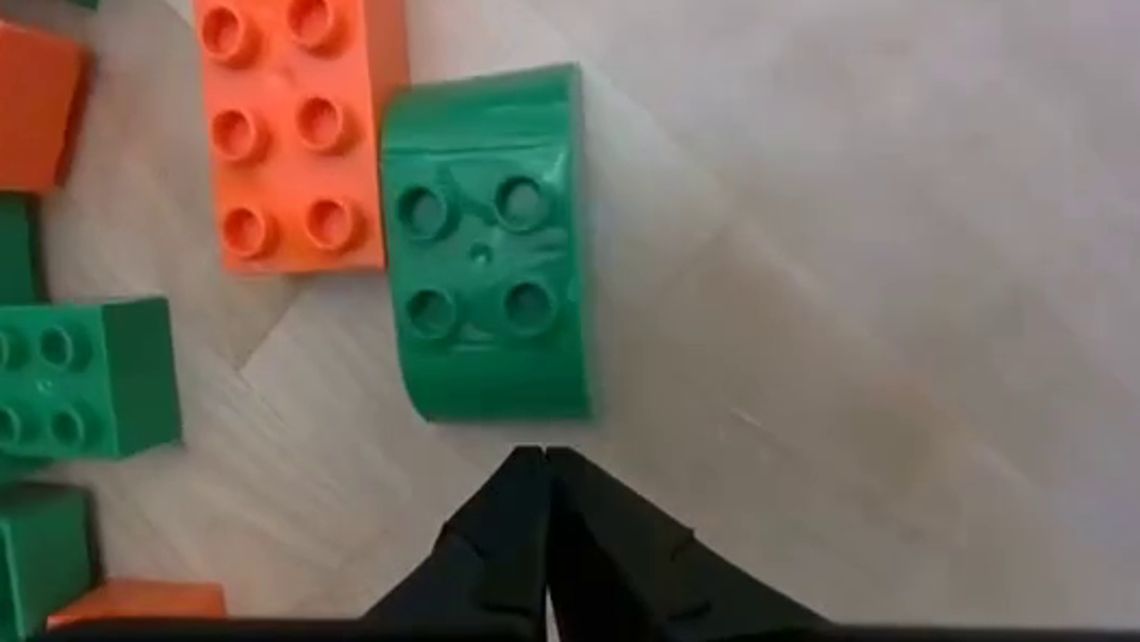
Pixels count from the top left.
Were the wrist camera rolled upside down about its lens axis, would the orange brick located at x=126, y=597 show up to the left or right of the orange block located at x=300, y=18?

Right.

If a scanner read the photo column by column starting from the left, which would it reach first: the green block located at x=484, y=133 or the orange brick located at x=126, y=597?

The orange brick.

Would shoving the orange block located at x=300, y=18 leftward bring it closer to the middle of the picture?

No.

